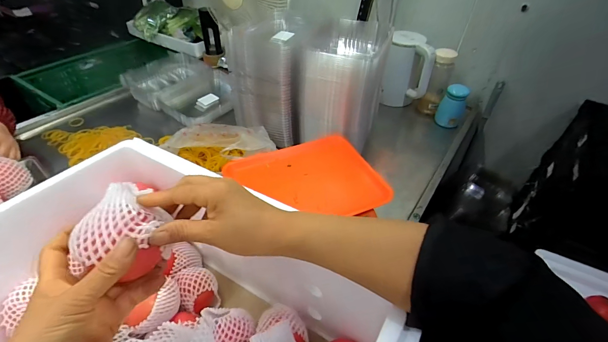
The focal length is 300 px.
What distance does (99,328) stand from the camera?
24.5 cm

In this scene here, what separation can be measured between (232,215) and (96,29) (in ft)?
6.213

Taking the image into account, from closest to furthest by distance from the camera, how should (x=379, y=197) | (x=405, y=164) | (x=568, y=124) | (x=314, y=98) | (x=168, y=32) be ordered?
(x=379, y=197) → (x=314, y=98) → (x=405, y=164) → (x=568, y=124) → (x=168, y=32)

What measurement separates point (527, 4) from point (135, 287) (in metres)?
1.236

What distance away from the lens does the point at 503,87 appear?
106.0 centimetres

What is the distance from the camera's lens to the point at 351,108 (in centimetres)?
71.8

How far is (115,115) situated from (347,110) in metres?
0.853

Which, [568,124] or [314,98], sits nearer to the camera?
[314,98]

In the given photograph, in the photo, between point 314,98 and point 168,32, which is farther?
point 168,32

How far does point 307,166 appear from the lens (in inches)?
26.58

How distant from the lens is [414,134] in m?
1.162

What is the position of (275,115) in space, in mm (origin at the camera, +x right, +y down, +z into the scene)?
(-75, -147, 804)

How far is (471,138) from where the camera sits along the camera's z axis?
123.4 cm

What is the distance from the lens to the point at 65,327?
203 mm

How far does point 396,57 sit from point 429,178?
476 millimetres

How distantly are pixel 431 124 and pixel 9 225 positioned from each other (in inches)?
44.96

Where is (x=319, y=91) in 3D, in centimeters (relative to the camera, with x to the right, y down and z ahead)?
(3.6, -18.5, 70.0)

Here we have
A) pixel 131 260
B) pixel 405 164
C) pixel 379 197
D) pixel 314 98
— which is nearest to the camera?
pixel 131 260

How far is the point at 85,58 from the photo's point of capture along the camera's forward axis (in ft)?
4.760

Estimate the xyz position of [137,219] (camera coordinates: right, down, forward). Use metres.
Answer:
(-0.146, 0.042, 0.264)

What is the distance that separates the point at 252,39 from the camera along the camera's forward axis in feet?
2.241

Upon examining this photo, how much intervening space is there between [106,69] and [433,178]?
63.27 inches

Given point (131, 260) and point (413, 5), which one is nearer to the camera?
point (131, 260)
